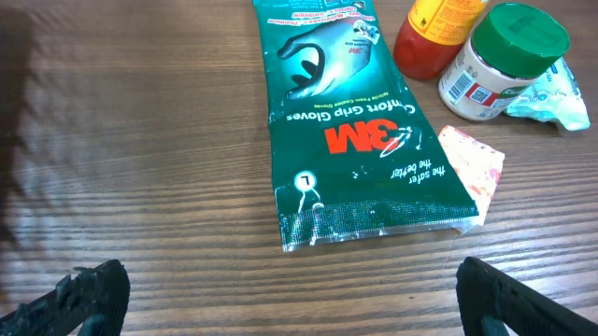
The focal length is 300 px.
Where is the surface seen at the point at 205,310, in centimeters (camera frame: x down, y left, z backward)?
(9.2, 6.2, -19.6)

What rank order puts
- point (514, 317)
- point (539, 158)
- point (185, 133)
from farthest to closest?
point (539, 158), point (185, 133), point (514, 317)

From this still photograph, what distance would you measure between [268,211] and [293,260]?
42 mm

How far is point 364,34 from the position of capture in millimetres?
307

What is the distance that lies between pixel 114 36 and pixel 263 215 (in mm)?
241

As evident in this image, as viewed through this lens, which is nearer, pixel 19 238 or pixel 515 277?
pixel 19 238

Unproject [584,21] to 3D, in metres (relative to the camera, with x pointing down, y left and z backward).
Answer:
(-0.200, -0.384, -0.407)

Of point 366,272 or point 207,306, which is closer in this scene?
point 207,306

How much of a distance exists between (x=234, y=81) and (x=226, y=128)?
2.15 inches

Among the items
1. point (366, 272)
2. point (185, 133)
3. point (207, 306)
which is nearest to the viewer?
point (207, 306)

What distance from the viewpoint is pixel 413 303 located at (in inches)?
8.31

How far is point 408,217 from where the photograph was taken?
213 mm

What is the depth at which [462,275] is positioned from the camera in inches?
3.63

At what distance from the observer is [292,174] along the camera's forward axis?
0.221 m

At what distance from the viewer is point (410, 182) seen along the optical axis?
22.2 centimetres

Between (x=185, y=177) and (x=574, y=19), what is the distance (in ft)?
1.750

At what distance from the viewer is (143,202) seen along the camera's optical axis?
0.738 ft

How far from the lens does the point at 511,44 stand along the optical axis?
229 mm

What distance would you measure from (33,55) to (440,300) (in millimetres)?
405

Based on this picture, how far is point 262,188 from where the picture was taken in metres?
0.241

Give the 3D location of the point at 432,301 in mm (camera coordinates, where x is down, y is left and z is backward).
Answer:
(94, -93, -213)

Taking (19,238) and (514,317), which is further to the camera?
(19,238)

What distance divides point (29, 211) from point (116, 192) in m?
0.057
